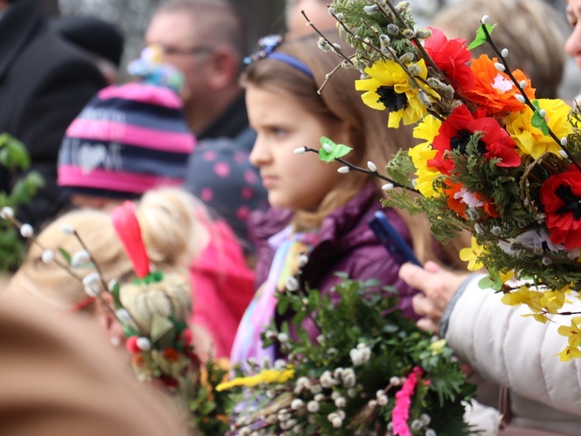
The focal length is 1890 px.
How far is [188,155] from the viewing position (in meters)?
8.29

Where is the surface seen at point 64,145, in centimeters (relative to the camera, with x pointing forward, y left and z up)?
(766, 91, 29)

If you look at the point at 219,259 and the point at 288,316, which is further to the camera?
the point at 219,259

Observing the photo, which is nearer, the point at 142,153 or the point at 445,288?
the point at 445,288

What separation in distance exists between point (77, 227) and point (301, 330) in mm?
2075

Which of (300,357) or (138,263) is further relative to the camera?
(138,263)

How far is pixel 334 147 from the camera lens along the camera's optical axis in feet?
9.27

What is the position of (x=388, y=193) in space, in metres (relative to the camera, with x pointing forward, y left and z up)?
(2.83, -0.15, 0.04)

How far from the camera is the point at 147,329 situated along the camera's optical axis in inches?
183

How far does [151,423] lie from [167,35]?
28.6 feet

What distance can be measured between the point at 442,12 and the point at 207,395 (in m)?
2.05

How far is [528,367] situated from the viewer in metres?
3.58

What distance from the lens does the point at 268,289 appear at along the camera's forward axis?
17.6 ft

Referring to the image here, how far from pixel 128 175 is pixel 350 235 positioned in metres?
2.95

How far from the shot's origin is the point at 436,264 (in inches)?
167

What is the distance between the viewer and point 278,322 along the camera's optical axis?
4.85 m

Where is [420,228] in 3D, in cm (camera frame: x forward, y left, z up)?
(483, -33, -3)

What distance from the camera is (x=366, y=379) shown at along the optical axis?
12.4ft

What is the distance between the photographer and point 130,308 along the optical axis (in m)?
4.71

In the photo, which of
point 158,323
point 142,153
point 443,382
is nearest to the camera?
point 443,382

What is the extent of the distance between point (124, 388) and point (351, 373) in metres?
2.30

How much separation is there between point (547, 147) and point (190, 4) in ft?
26.0

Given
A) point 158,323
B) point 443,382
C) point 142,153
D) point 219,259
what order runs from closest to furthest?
1. point 443,382
2. point 158,323
3. point 219,259
4. point 142,153
